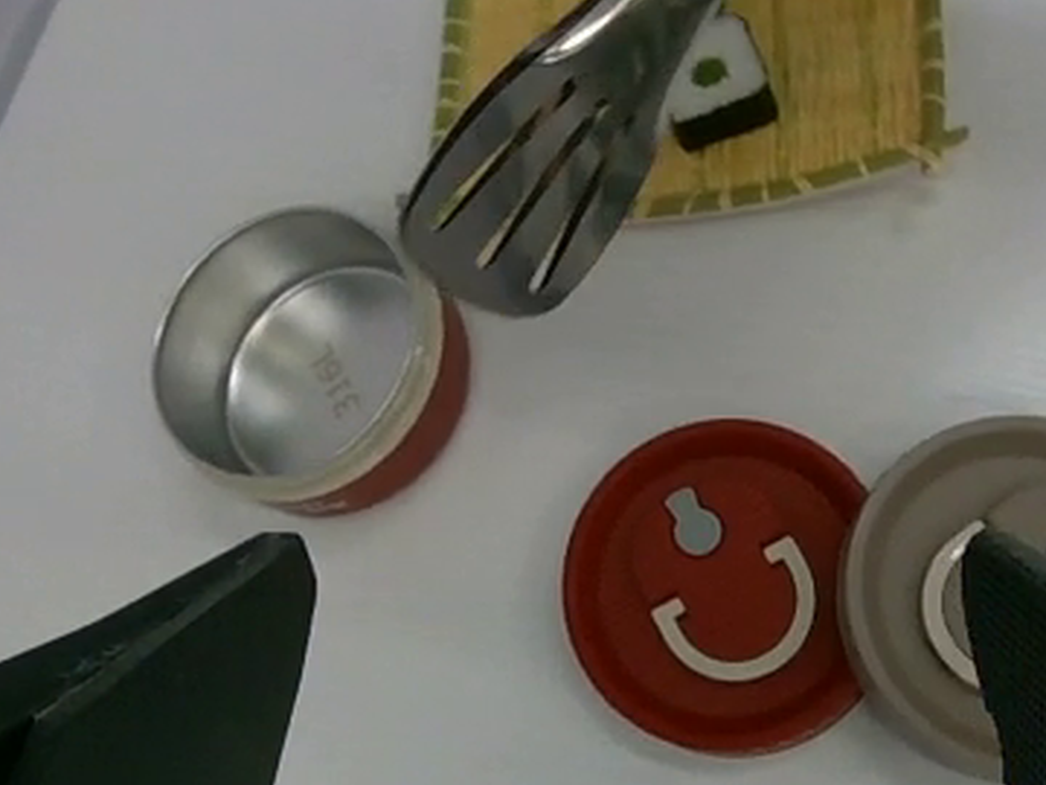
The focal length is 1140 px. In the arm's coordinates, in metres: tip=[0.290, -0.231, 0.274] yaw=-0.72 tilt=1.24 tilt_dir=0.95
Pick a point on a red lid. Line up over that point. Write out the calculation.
Red lid: at (704, 548)
Where the gripper would land: (855, 733)
Gap right in the picture: about -0.045 m
Gap up in the picture: about 0.062 m
Picture right, in the arm's axes = (cos(yaw), sin(yaw)) = (cos(-0.72), sin(-0.72)) = (0.752, -0.659)
Picture up, in the arm's axes = (-sin(yaw), cos(yaw)) = (0.659, 0.752)
Move = gap right * picture right + gap up * picture up = -0.045 * (0.752, -0.659) + 0.062 * (0.659, 0.752) = (0.007, 0.076) m
New position = tip + move = (0.290, -0.231) + (0.007, 0.076) = (0.297, -0.155) m
Distance to move = sqrt(0.007^2 + 0.076^2) = 0.076 m
Lined up before moving (within 0.02 m)? 0.076 >= 0.02, so no
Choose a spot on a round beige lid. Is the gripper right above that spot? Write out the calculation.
Round beige lid: at (1041, 481)
Where the gripper would land: (855, 733)
Gap right in the picture: about 0.067 m
Gap up in the picture: about 0.075 m
Picture right, in the arm's axes = (cos(yaw), sin(yaw)) = (cos(-0.72), sin(-0.72)) = (0.752, -0.659)
Picture up, in the arm's axes = (-sin(yaw), cos(yaw)) = (0.659, 0.752)
Move = gap right * picture right + gap up * picture up = 0.067 * (0.752, -0.659) + 0.075 * (0.659, 0.752) = (0.100, 0.012) m
New position = tip + move = (0.290, -0.231) + (0.100, 0.012) = (0.390, -0.219) m
Distance to move = sqrt(0.100^2 + 0.012^2) = 0.101 m
Lined up (within 0.02 m)? 0.101 >= 0.02, so no
